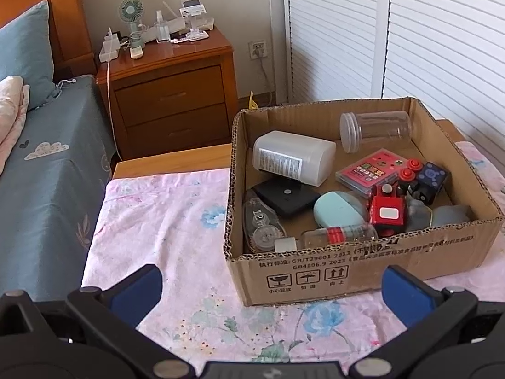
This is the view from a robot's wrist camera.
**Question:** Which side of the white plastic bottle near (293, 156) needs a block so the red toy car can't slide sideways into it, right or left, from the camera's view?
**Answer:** Right

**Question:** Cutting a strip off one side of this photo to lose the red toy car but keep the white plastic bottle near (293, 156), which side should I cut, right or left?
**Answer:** Right

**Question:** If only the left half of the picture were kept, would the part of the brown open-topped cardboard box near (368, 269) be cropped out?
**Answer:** Yes

